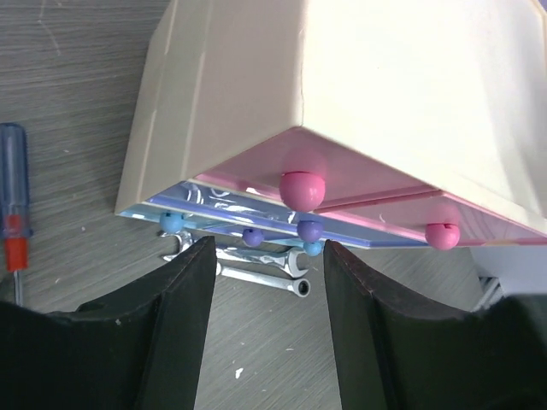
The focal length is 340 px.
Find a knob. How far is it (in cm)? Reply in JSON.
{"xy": [301, 188], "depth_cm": 12.6}
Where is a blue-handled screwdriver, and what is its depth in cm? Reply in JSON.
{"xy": [14, 164], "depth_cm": 23.1}
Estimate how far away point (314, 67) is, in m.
0.09
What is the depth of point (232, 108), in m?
0.12
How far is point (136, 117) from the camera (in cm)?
28.0
